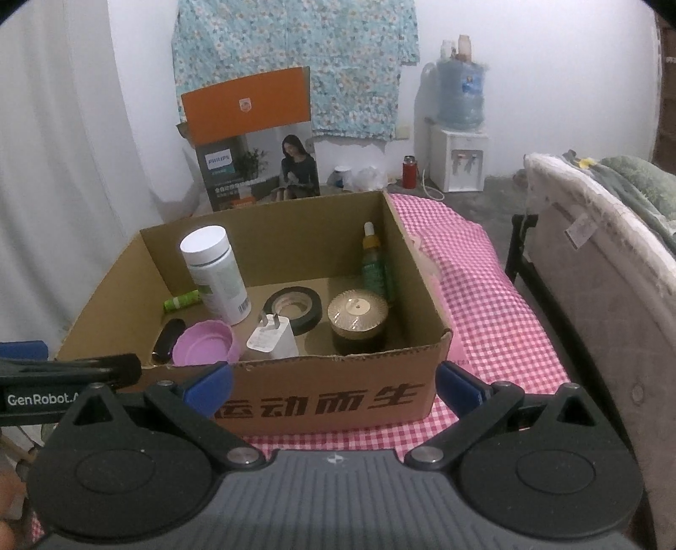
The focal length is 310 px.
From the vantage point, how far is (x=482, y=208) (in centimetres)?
146.6

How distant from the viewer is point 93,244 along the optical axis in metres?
1.044

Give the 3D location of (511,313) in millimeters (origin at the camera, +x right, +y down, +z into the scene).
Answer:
(196, 26, 311)

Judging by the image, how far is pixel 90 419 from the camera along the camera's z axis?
2.41 inches

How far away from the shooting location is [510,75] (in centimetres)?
130.9

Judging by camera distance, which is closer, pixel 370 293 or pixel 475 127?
pixel 370 293

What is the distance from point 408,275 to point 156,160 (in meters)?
1.452

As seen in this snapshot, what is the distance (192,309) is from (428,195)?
1.437m

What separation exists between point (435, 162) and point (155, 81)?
5.148 ft

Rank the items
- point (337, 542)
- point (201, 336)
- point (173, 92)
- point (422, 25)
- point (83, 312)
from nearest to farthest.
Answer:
point (337, 542), point (83, 312), point (201, 336), point (422, 25), point (173, 92)

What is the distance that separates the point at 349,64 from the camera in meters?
1.352

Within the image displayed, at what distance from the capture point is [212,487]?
0.045 m

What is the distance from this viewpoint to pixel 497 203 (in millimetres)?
1503

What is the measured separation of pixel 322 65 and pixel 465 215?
1077mm

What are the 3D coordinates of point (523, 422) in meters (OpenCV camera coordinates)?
(0.054, 0.038, 0.072)

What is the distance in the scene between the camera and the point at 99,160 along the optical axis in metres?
1.037

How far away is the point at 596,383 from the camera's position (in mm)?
417

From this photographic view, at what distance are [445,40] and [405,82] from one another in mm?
344

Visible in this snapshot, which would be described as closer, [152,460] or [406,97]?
[152,460]

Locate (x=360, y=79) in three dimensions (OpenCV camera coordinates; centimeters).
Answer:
(13.5, -112.0, 140.8)

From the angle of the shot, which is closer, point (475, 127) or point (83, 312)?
point (83, 312)

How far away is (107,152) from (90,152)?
96mm

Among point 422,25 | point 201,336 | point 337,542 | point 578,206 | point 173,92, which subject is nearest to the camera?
point 337,542
